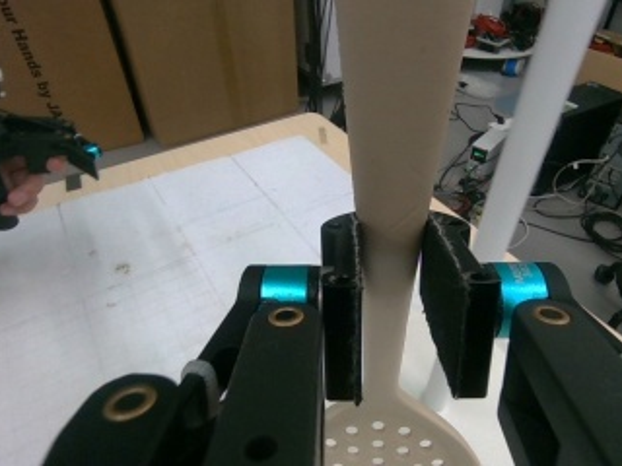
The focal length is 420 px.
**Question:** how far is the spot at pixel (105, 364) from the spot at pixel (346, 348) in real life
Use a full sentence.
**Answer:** A straight line from the spot at pixel (346, 348) to the spot at pixel (105, 364) would be 16.0 in long.

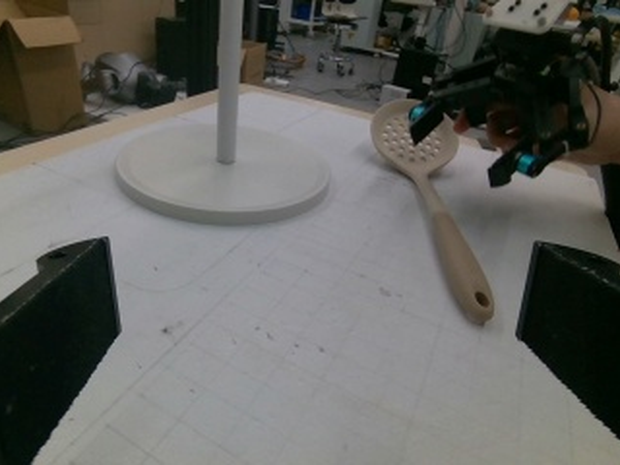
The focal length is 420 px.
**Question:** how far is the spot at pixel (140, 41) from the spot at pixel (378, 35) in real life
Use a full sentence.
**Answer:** A straight line from the spot at pixel (378, 35) to the spot at pixel (140, 41) would be 91.5 in long.

